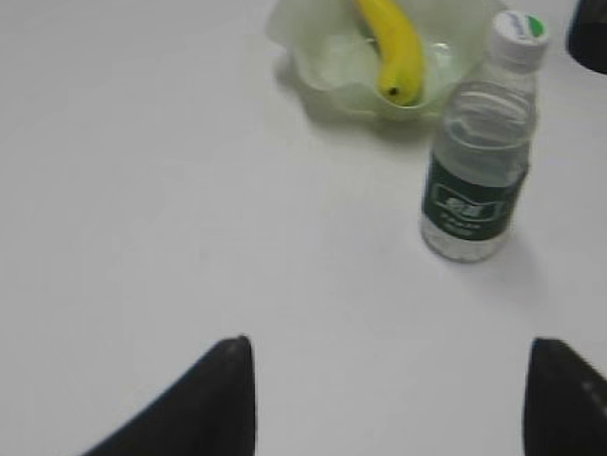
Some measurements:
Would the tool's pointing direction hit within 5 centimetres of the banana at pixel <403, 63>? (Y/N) Y
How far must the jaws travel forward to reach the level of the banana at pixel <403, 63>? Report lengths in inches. 16.8 inches
